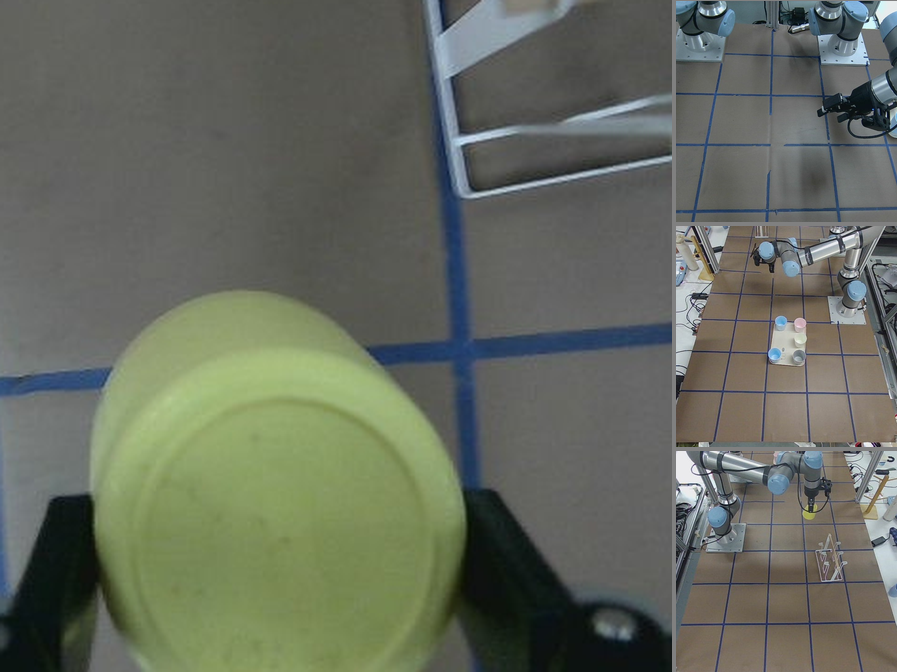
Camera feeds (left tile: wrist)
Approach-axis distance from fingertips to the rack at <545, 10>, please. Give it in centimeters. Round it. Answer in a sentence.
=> Ignoring sideways offset, the rack at <545, 10> is ahead of the fingertips along the gripper's axis by 11 cm.
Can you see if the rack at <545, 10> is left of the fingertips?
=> no
